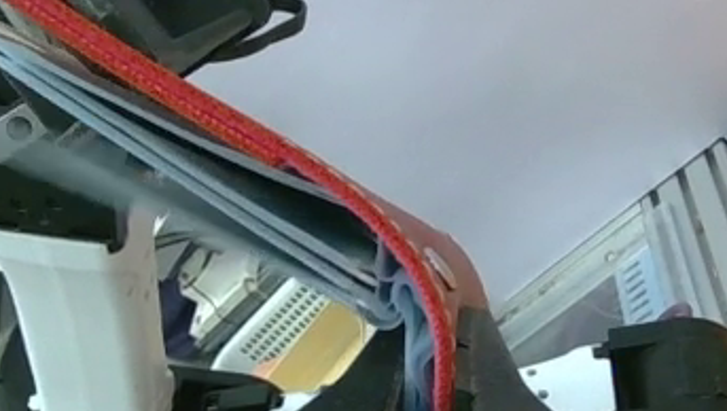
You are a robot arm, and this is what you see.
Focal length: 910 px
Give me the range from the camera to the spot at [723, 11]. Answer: around 643 millimetres
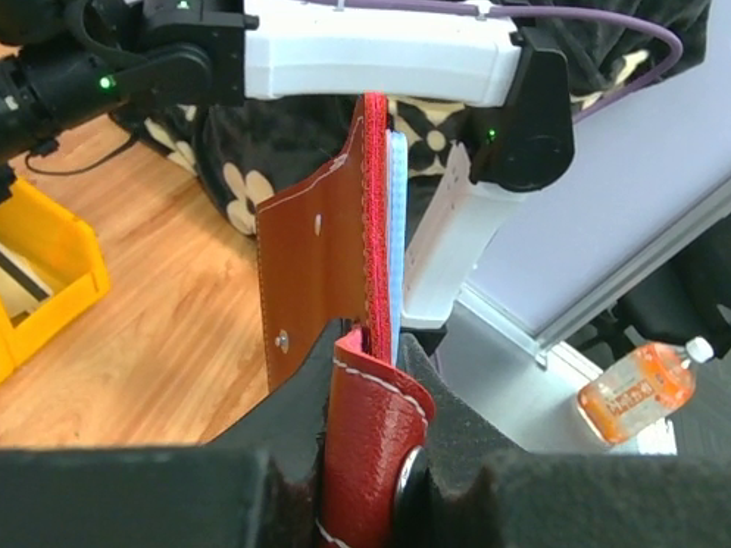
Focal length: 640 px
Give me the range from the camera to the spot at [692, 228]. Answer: around 843 millimetres
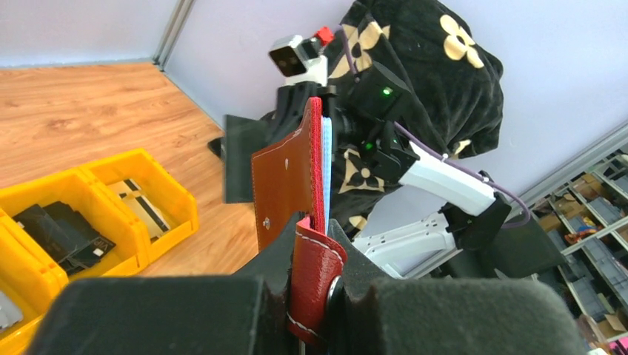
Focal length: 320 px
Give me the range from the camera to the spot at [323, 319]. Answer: around 72 millimetres
